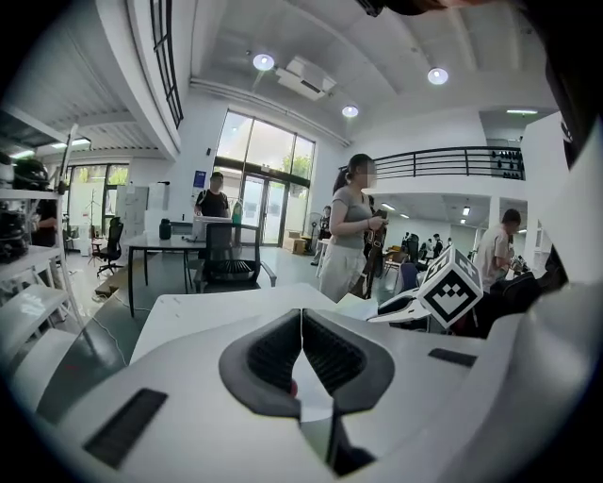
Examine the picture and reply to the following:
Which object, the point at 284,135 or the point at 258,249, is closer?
the point at 258,249

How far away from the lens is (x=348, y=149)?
6.191 metres

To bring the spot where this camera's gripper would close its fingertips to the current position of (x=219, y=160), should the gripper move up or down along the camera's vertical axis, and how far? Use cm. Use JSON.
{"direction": "up", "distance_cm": 269.7}

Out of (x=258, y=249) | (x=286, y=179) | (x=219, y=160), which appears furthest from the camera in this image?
(x=286, y=179)

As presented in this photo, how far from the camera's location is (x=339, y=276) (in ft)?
3.297

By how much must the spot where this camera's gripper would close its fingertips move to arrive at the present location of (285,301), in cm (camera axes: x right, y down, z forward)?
(-7.8, 23.1, 49.5)

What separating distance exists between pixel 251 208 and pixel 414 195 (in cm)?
588.6

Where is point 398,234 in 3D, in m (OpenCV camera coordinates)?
(5.210, -0.183, 6.777)

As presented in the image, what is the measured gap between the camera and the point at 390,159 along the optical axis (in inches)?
176.36

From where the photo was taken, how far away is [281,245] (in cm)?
608.5

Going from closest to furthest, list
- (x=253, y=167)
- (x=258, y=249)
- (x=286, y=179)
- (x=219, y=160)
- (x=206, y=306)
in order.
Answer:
(x=206, y=306)
(x=258, y=249)
(x=219, y=160)
(x=253, y=167)
(x=286, y=179)

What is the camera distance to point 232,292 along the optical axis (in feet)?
1.949

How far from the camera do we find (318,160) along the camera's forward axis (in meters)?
5.955

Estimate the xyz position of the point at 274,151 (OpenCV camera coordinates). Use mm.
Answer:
(-1047, -3478, 5179)

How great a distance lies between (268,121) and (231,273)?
606.5 cm

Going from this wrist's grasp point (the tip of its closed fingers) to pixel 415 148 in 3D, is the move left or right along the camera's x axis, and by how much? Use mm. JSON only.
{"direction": "right", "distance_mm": 3953}

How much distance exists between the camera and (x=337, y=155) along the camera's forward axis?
21.050 ft

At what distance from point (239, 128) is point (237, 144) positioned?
66.8cm

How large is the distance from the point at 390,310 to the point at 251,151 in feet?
19.509

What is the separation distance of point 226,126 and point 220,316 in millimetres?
6045

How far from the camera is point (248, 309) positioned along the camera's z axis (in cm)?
50.2

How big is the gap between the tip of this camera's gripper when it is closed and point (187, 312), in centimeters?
55.0

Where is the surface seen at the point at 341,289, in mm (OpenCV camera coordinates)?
(306, 385, 1013)

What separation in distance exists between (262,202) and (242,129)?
2906mm

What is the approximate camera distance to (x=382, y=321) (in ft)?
0.708

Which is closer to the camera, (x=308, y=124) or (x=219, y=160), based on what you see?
(x=219, y=160)

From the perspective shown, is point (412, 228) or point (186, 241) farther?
point (412, 228)
